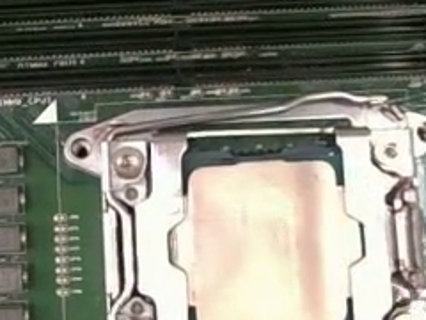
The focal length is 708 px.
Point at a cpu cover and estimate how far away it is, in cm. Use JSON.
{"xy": [143, 250], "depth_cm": 18.3}
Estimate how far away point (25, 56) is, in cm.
19.2
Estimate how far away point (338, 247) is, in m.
0.18
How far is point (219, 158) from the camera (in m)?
0.19
